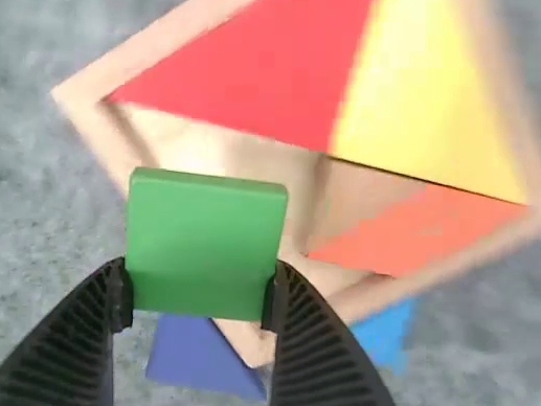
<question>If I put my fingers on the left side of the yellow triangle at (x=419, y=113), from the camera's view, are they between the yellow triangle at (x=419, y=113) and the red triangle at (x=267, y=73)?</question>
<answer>yes</answer>
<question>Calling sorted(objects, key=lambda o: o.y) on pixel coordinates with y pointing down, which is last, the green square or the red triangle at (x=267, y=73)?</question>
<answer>the green square</answer>
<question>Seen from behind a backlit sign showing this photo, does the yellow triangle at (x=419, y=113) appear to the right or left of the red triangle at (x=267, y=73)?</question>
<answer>left</answer>
